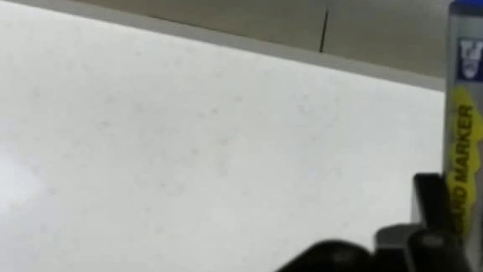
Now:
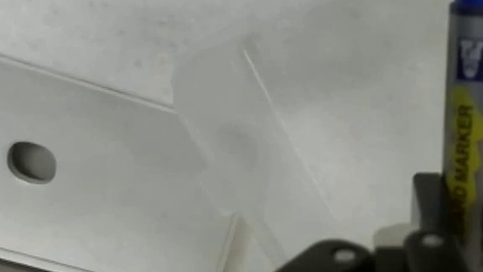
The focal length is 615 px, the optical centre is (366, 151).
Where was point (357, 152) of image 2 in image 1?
out of view
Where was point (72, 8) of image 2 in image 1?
out of view
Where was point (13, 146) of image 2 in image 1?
out of view
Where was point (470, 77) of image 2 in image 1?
moved
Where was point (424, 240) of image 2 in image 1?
on the gripper
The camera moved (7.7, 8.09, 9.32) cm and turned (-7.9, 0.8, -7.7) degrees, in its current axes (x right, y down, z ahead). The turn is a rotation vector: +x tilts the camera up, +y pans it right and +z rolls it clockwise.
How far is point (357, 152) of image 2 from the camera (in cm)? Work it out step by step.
Same point in image 1: out of view, so can't triangulate
Depth by eye ~ 28.4 cm
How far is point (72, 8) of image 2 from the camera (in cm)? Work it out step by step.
Same point in image 1: out of view, so can't triangulate
Depth by eye ~ 25.4 cm
